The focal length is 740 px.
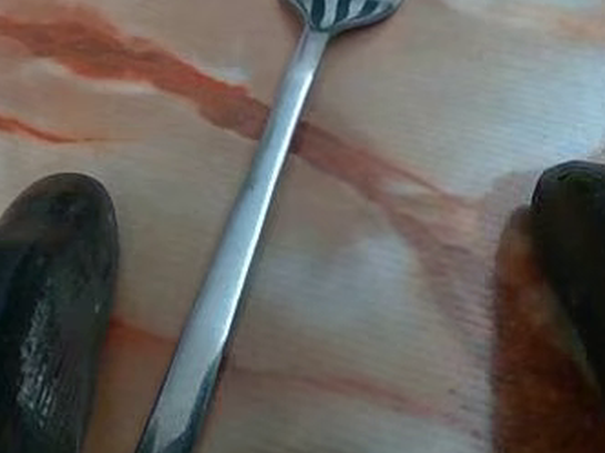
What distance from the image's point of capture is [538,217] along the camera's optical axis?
10.2 cm

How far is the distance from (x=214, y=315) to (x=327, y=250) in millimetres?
17

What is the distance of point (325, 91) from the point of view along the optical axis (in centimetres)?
10.8

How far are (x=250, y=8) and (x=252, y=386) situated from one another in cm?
5.8

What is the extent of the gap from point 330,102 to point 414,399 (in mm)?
43

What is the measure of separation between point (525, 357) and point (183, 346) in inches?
1.65

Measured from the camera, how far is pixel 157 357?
0.09 meters

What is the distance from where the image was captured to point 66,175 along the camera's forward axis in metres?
0.10

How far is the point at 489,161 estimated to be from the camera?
0.10 metres

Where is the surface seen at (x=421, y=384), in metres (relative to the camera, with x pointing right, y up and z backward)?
(0.014, -0.019, -0.092)

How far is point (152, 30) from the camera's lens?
0.11 metres

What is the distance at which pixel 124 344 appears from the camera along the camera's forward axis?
0.304 ft

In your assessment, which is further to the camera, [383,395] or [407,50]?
[407,50]

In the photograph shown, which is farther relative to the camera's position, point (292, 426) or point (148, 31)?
point (148, 31)

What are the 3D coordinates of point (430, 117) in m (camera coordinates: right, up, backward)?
(0.019, 0.016, -0.107)

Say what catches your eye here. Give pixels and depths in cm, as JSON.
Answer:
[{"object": "silver fork", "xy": [270, 135], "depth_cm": 10.4}]

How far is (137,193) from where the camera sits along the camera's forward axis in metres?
0.10
